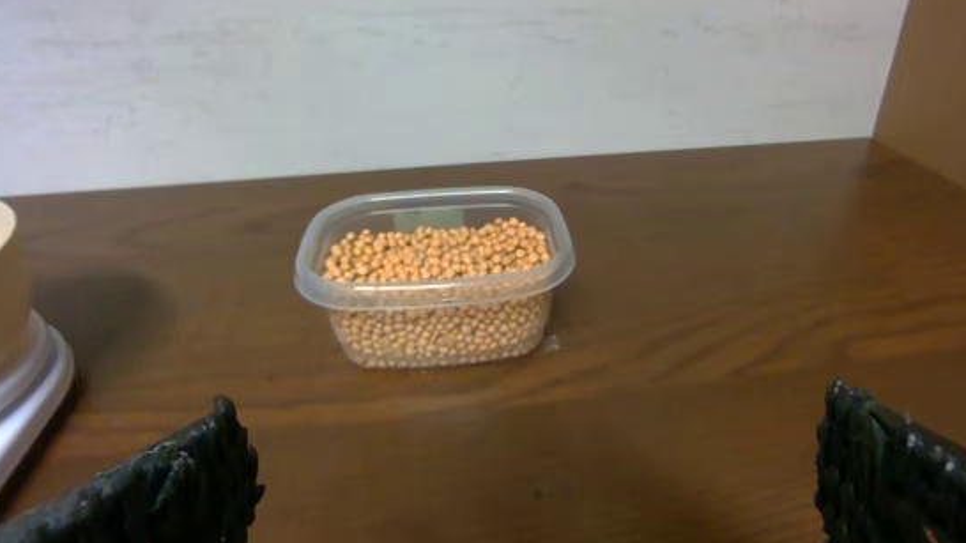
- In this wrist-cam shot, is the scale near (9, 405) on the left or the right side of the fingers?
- left
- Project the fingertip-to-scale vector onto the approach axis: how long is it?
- 15.6 cm
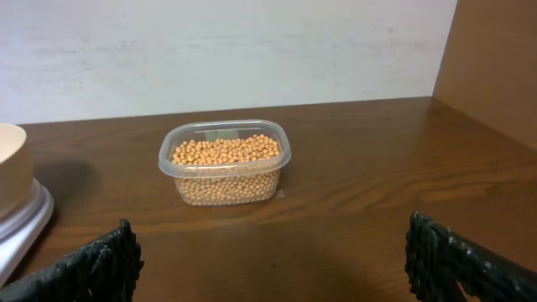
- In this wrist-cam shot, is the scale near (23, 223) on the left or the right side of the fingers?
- left
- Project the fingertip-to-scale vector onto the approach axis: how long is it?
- 15.6 cm
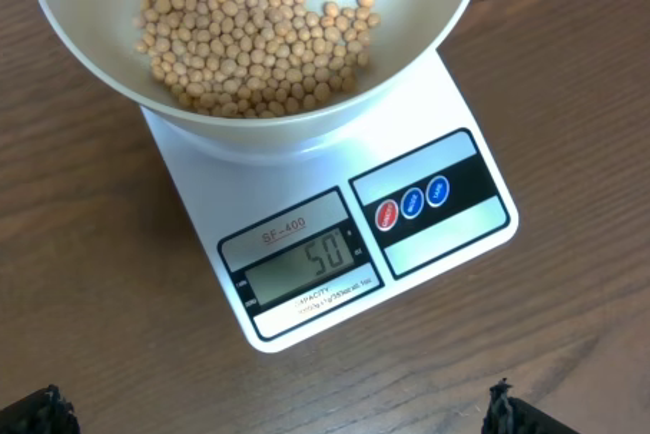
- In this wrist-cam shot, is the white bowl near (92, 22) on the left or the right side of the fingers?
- left
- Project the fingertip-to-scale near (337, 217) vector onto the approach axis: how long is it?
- 14.7 cm
